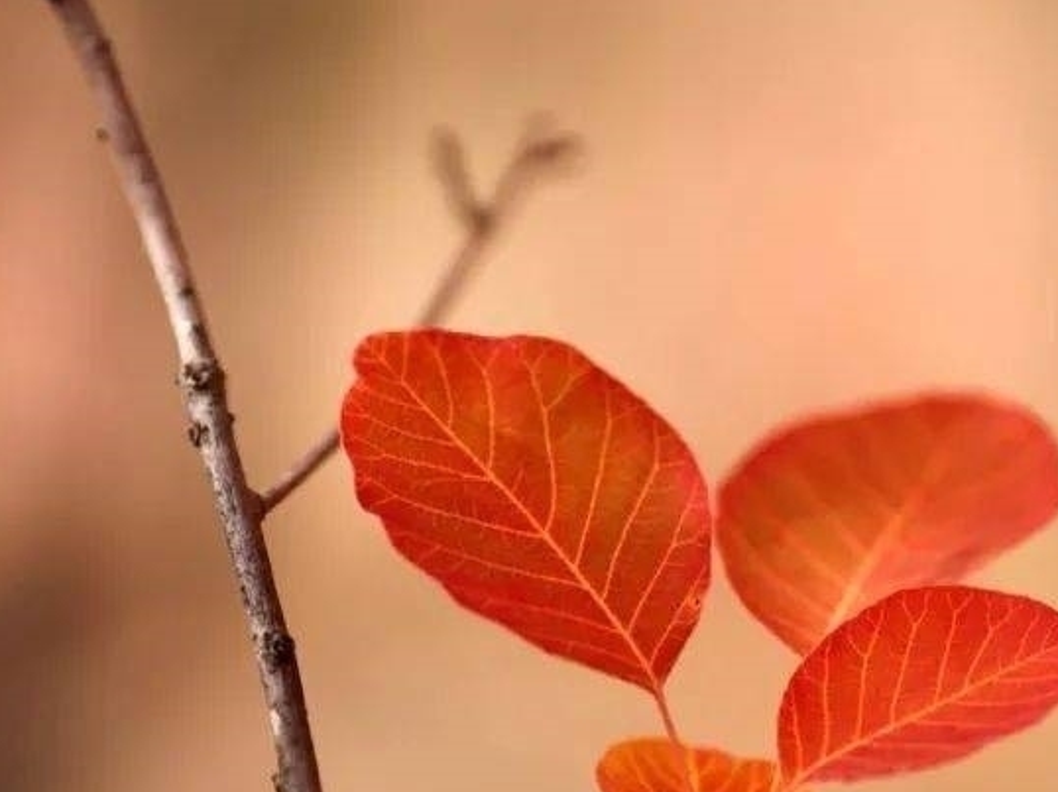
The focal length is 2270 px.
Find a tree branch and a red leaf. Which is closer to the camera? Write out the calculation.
Tree branch: pixel (465, 256), depth ≈ 32.6 cm
Red leaf: pixel (535, 494), depth ≈ 22.1 cm
Compare the depths: 22.1 < 32.6
Answer: red leaf
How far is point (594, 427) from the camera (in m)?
0.22
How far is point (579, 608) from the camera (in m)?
0.23
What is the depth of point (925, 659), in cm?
21.8
